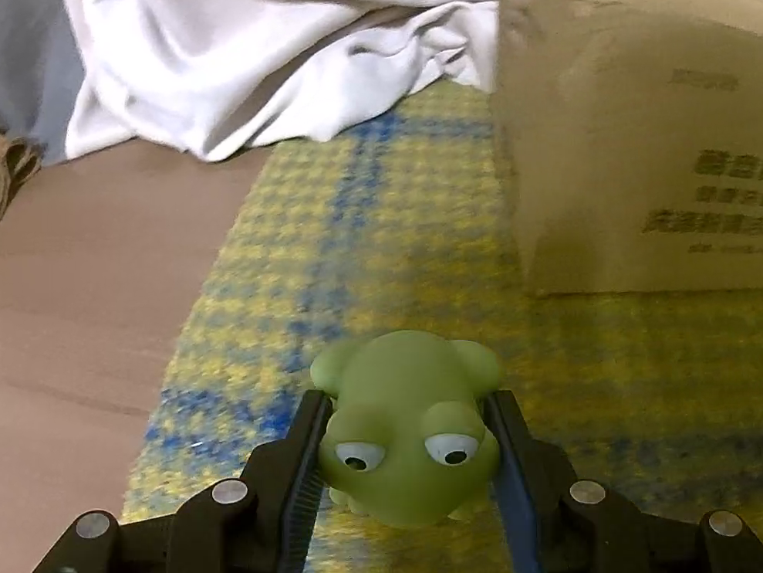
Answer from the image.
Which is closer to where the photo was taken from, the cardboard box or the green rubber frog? green rubber frog
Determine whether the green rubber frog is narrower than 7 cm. Yes
